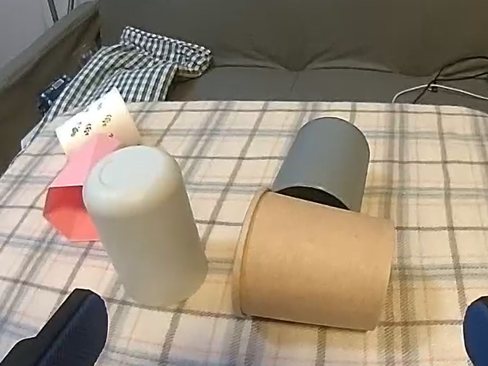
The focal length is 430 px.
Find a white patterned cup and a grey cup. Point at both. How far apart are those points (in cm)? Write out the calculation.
White patterned cup: pixel (98, 123), depth ≈ 41.4 cm
Grey cup: pixel (324, 163), depth ≈ 31.5 cm
Offset in the image plane ≈ 22.8 cm
Depth offset = 41.4 − 31.5 = 9.9 cm
Distance = √(offset in the image plane² + depth offset²) = √(22.8² + 9.9²) = 24.9 cm
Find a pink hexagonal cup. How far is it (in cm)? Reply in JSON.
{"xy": [70, 206], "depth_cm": 33.1}
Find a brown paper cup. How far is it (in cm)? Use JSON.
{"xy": [314, 262], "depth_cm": 23.9}
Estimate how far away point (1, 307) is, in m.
0.293
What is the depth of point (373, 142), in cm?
44.8
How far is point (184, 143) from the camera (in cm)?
46.8
